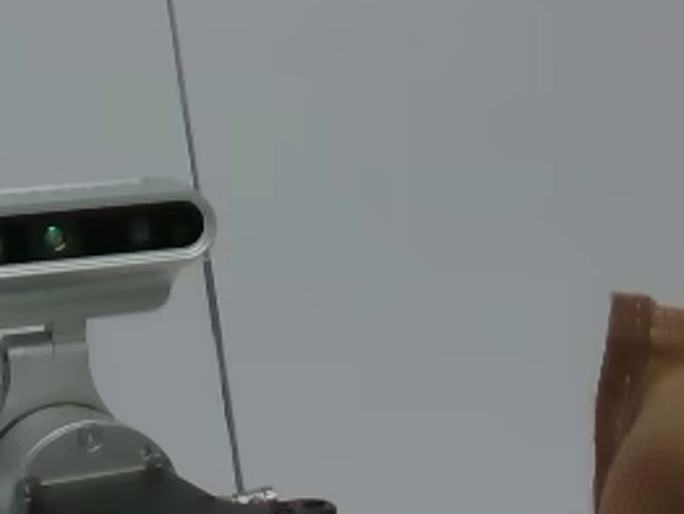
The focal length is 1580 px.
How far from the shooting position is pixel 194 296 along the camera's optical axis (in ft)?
2.972

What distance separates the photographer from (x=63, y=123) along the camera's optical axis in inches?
34.42

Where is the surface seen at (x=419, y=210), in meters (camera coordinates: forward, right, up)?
(0.934, 0.045, 0.028)

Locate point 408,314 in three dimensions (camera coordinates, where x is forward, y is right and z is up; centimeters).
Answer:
(93.8, 3.9, -3.4)

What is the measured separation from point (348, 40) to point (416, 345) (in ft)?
0.604

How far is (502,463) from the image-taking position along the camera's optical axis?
0.962 meters

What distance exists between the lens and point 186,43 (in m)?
0.889

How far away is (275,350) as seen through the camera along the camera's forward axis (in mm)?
919

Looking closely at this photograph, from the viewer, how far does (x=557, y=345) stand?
965mm

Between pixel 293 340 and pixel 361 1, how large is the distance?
0.660 feet

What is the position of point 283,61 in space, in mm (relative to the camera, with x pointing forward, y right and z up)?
(905, -33, 113)

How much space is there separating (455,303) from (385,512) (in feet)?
0.424

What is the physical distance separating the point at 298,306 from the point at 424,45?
0.170 metres

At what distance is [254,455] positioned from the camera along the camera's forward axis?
3.022ft

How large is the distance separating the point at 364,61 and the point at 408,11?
40 mm

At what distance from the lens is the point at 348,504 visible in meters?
0.939

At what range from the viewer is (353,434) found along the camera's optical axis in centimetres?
93.6
